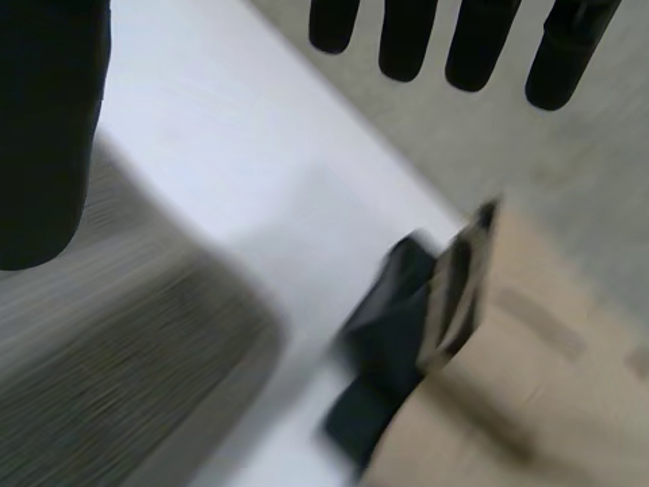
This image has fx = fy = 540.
Depth check: which is nearer the camera, pixel (317, 356) or pixel (526, 158)? Use a full sentence.
=> The nearer to the camera, of pixel (317, 356) and pixel (526, 158), is pixel (317, 356).
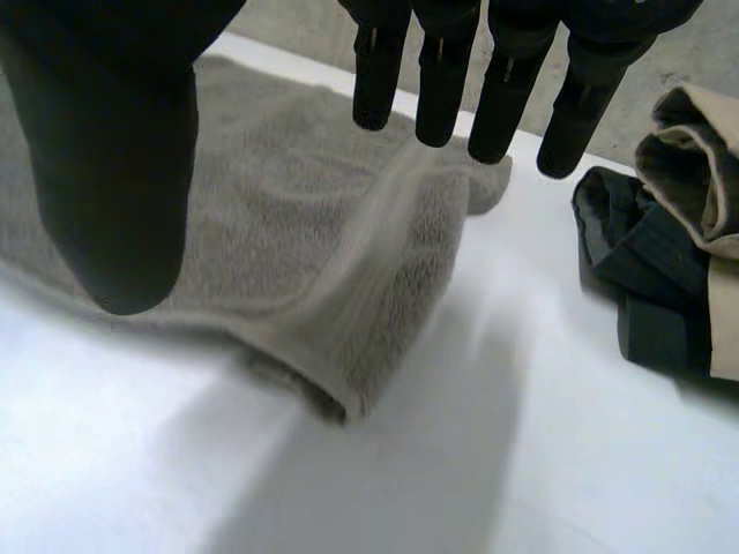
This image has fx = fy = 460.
Depth check: which is nearer the camera, pixel (564, 53) or pixel (619, 413)? Use a full sentence.
=> The nearer to the camera, of pixel (564, 53) and pixel (619, 413), is pixel (619, 413).
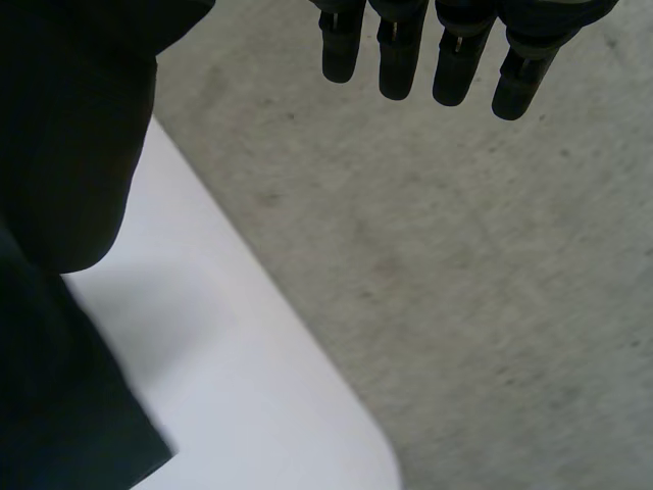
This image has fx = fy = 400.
Depth check: which is nearer the camera, pixel (165, 52) or pixel (133, 258)? Use a full sentence.
=> The nearer to the camera, of pixel (165, 52) and pixel (133, 258), is pixel (133, 258).
